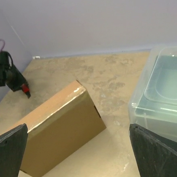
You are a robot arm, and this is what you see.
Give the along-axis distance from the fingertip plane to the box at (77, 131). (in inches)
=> 6.9 inches
